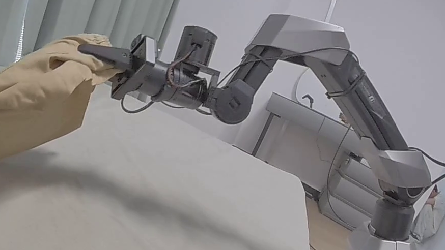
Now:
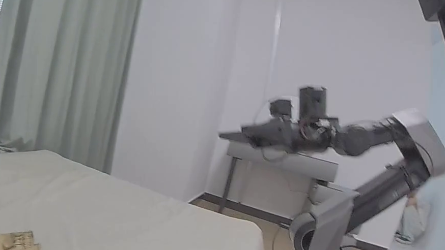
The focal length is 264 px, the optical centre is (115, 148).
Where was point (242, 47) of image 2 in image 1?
[297, 4]
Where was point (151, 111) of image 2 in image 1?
hidden
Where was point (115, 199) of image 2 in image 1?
[162, 129]
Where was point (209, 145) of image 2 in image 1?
hidden
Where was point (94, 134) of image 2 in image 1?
hidden
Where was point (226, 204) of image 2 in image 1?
hidden
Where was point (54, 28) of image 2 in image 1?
out of view
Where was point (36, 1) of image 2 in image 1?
out of view
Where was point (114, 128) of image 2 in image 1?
hidden
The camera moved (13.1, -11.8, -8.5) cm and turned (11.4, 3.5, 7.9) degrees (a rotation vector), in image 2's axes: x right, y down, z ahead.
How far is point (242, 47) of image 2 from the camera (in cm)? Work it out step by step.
In image 1: (297, 4)
Lens distortion: too large to triangulate
Depth by eye ≈ 252.4 cm
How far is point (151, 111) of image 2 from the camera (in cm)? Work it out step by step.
In image 1: hidden, so can't triangulate
Depth by eye ≈ 235.1 cm
